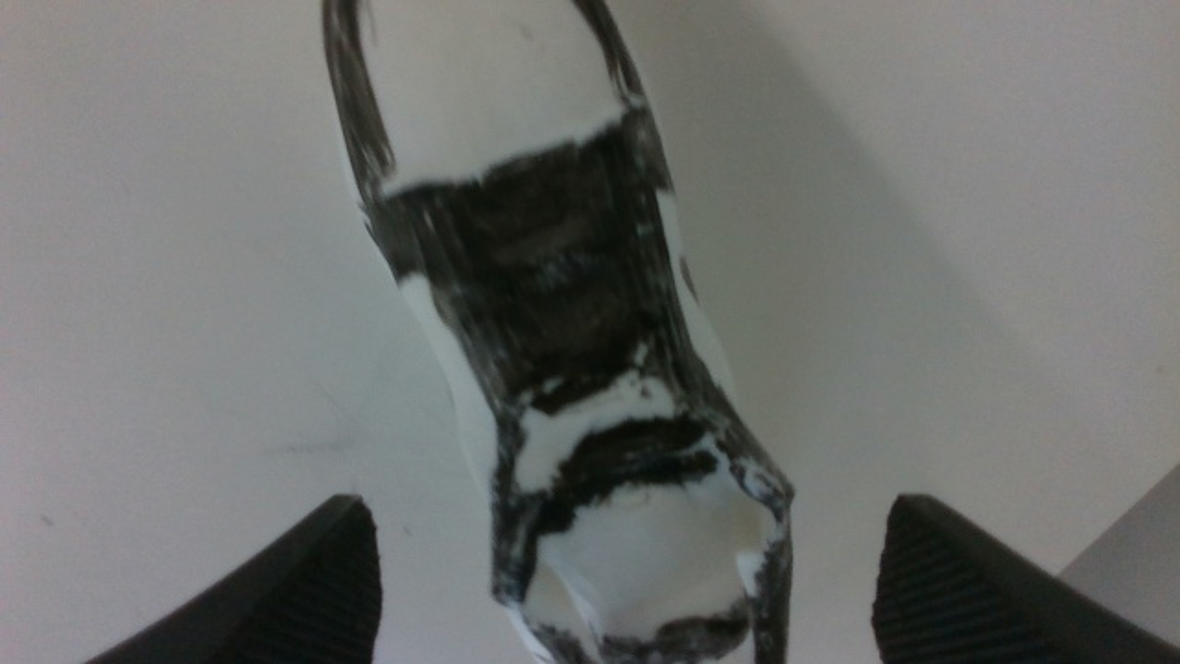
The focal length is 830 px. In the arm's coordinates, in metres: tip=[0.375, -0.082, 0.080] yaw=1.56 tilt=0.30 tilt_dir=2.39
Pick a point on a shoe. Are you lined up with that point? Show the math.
Shoe: pixel (589, 369)
Spot straight below the gripper: (629, 561)
Error right in the picture ≈ -0.006 m
Error up in the picture ≈ 0.028 m
Picture right, in the arm's axes = (cos(yaw), sin(yaw)) = (cos(1.56), sin(1.56)) = (0.011, 1.000)
Picture up, in the arm's axes = (-sin(yaw), cos(yaw)) = (-1.000, 0.011)
Move = error right · picture right + error up · picture up = -0.006 · (0.011, 1.000) + 0.028 · (-1.000, 0.011) = (-0.028, -0.006) m
Goal = tip + move = (0.375, -0.082) + (-0.028, -0.006) = (0.347, -0.088) m
Length of the move = √((-0.028)² + (-0.006)²) = 0.029 m
Lined up (within 0.02 m)? 0.029 ≥ 0.02, so no
